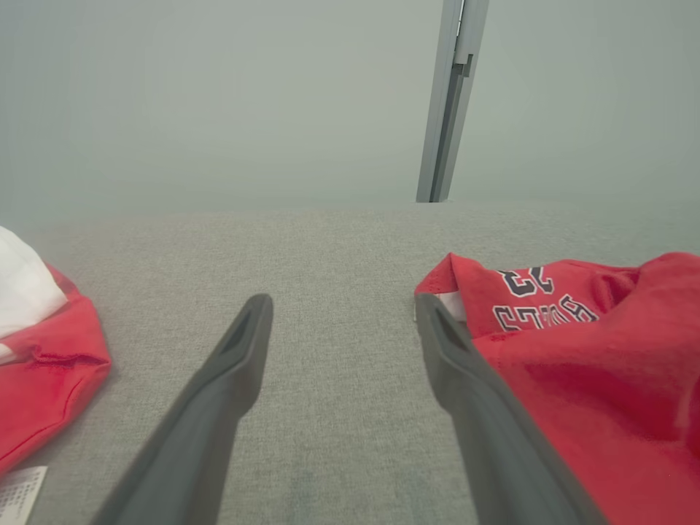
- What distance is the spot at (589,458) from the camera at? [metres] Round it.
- In this image, the depth of the spot at (589,458) is roughly 0.16 m.
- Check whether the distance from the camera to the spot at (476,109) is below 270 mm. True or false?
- False.
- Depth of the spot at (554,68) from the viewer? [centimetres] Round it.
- Along the camera's viewing axis, the spot at (554,68) is 63 cm out.
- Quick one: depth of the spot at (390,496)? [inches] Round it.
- The spot at (390,496) sits 6 in from the camera.
